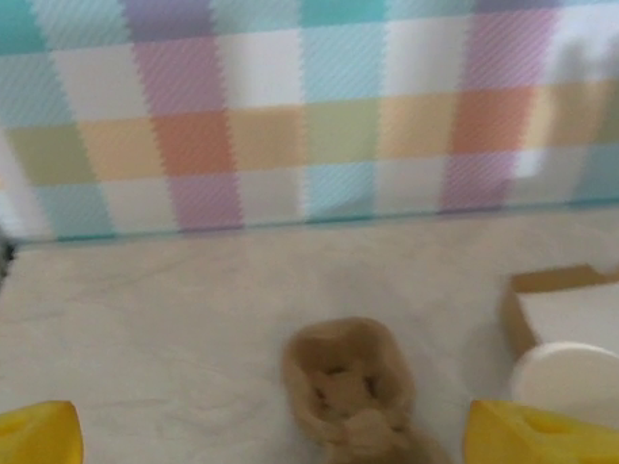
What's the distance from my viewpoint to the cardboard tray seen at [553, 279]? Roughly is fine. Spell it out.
Fifty-seven centimetres

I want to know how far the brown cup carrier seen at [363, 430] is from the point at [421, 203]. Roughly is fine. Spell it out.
Thirty-seven centimetres

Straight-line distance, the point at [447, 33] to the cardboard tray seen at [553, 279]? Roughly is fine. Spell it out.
Twenty-eight centimetres

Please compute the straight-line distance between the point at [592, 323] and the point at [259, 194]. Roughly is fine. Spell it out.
Forty centimetres

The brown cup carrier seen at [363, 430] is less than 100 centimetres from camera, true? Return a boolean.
True

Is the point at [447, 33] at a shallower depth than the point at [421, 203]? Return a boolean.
True

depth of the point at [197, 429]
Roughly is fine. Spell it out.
Fifty centimetres

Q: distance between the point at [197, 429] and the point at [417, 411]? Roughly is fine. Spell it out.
Twenty-one centimetres

